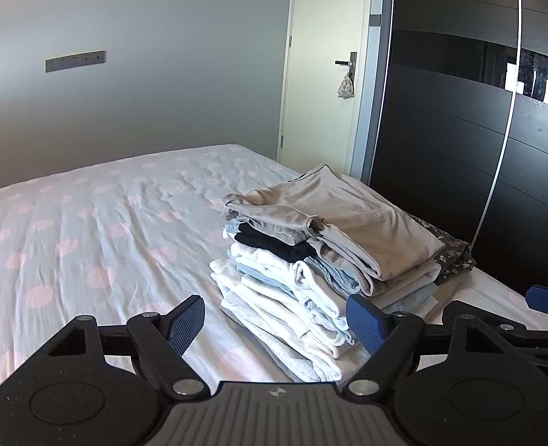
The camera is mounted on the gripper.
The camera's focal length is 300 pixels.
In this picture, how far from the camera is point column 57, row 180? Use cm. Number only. 96
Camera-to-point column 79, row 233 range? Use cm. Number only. 64
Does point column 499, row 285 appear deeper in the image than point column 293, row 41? no
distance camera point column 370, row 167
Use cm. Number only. 195
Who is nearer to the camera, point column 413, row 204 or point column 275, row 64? point column 413, row 204
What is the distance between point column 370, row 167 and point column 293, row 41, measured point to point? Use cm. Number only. 124
